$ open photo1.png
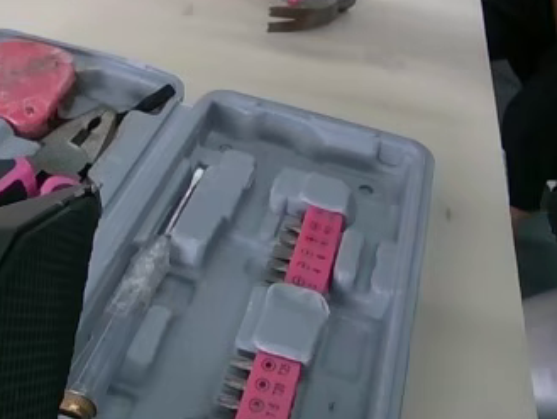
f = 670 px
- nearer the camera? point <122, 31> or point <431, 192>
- point <431, 192>
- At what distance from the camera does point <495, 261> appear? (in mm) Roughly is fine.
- 304 millimetres
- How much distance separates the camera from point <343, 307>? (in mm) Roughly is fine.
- 262 millimetres
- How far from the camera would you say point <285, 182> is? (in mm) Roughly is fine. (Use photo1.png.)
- 296 millimetres
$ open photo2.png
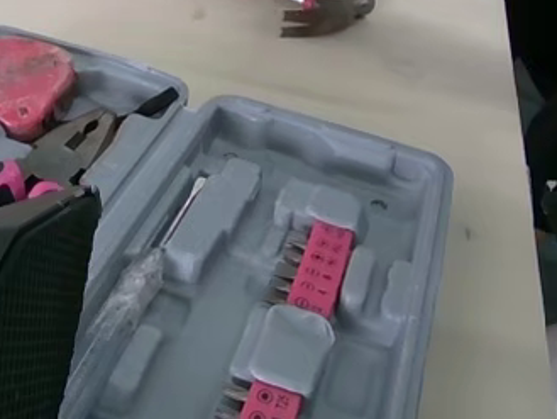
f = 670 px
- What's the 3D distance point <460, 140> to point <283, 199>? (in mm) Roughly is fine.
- 128 millimetres
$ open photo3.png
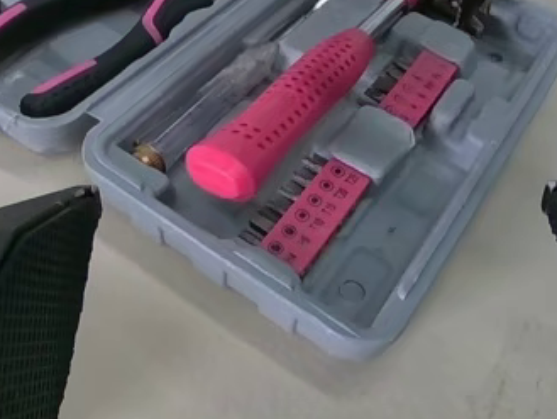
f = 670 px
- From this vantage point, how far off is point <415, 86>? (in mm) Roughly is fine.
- 257 millimetres
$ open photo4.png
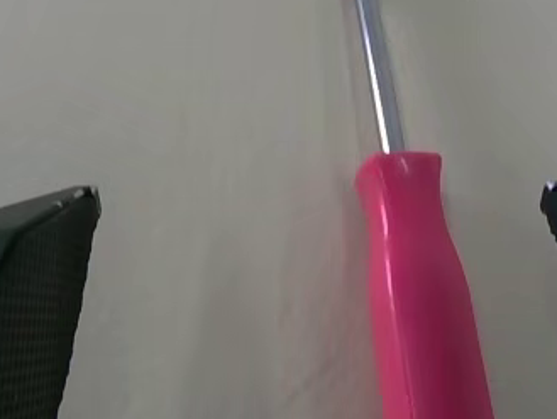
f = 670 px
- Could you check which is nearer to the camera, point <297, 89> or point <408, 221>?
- point <408, 221>
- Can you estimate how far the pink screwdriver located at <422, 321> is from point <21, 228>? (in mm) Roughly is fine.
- 88 millimetres
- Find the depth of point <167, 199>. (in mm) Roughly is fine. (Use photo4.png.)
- 162 millimetres
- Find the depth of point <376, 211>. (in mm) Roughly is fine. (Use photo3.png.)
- 229 millimetres
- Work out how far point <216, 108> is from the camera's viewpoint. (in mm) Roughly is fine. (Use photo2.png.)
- 309 millimetres
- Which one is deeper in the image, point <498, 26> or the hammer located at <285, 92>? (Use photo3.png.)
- point <498, 26>
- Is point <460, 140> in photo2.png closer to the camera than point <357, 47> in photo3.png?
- no
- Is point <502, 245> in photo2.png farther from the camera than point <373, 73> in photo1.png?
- no
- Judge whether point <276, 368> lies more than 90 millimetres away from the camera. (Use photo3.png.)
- yes
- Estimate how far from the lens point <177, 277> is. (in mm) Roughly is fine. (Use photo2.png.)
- 248 millimetres
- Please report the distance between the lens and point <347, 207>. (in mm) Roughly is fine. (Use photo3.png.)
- 218 millimetres
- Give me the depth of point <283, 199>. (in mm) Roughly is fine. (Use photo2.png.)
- 274 millimetres
